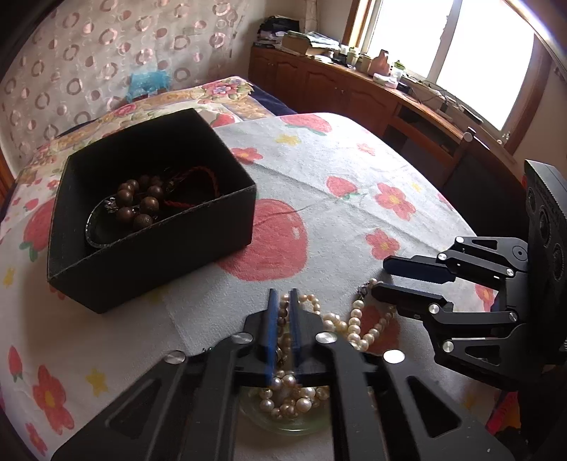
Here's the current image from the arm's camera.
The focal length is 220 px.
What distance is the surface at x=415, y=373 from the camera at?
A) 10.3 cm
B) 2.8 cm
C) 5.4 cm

C

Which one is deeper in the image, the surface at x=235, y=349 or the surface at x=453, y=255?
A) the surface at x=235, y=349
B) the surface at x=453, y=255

B

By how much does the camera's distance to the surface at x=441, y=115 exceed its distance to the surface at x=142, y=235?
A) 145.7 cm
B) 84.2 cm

B

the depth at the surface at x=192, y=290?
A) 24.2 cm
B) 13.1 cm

B

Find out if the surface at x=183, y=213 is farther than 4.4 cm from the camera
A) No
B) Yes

B

